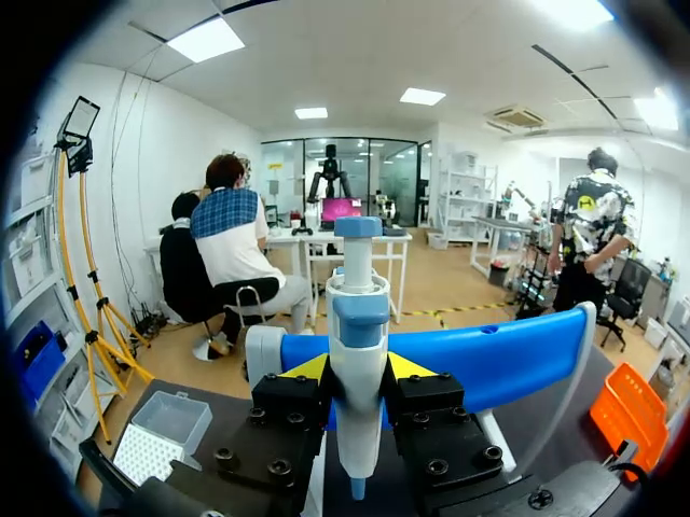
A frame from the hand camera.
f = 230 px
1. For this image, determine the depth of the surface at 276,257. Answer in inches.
137.7 in.
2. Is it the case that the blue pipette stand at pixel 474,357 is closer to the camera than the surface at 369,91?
Yes.
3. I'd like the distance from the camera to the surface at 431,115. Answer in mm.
3517 mm.
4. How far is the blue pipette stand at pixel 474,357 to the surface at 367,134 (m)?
5.752 m.
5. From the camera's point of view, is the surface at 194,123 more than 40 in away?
Yes.
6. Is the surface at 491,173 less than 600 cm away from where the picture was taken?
Yes.
